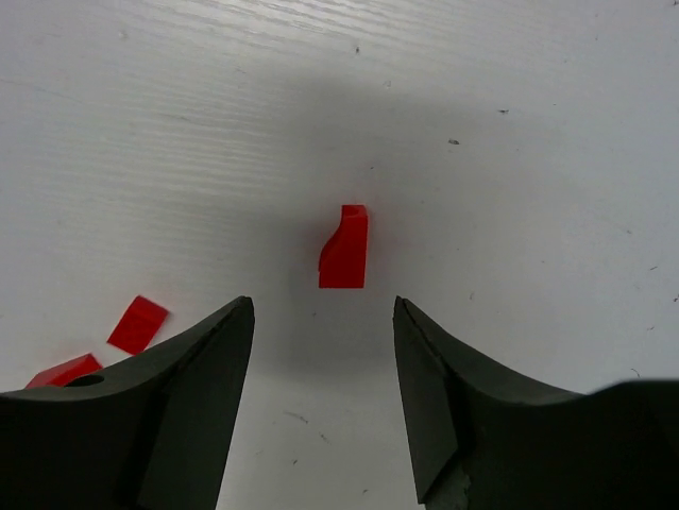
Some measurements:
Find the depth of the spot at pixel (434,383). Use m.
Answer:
approx. 0.088 metres
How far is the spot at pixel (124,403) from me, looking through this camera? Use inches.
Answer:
approx. 2.4 inches
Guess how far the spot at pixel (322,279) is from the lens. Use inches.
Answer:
approx. 6.9 inches
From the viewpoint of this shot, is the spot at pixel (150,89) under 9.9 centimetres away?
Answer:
no
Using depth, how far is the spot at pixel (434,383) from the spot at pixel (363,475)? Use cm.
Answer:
approx. 19.5 centimetres
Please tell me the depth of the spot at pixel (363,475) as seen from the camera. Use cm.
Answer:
approx. 25.1 centimetres
